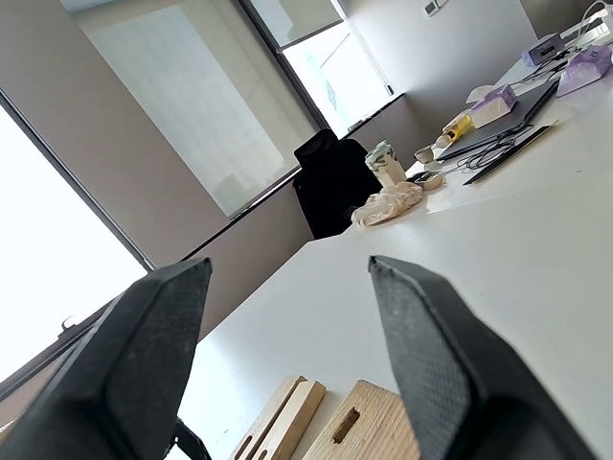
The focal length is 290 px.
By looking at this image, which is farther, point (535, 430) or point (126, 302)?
point (126, 302)

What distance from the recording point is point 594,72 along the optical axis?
0.664m

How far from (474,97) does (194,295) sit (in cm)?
111.2

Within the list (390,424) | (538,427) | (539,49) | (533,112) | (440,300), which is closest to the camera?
(538,427)

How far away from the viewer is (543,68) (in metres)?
1.024

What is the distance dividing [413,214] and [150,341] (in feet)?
2.307

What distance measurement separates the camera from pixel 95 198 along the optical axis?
49.06 inches

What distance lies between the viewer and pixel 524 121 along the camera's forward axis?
0.705 meters

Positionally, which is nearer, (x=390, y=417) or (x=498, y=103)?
(x=390, y=417)

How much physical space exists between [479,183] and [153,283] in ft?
2.269

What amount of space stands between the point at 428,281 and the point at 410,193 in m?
0.719

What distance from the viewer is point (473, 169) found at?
2.248 ft

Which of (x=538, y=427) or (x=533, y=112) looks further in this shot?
(x=533, y=112)

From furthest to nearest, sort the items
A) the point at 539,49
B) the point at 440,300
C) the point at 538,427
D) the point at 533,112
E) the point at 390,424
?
1. the point at 539,49
2. the point at 533,112
3. the point at 390,424
4. the point at 440,300
5. the point at 538,427

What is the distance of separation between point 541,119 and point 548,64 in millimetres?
592

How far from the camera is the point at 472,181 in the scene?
62.8cm

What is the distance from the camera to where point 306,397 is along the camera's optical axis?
1.060ft

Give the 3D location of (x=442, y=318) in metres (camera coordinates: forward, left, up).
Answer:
(0.061, -0.030, -0.015)

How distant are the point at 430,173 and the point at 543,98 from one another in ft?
1.161

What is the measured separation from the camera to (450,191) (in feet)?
2.194

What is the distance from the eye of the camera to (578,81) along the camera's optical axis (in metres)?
0.691

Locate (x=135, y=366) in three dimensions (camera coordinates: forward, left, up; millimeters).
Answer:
(61, 34, -25)

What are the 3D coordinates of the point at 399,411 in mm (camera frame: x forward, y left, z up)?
(250, -86, -141)
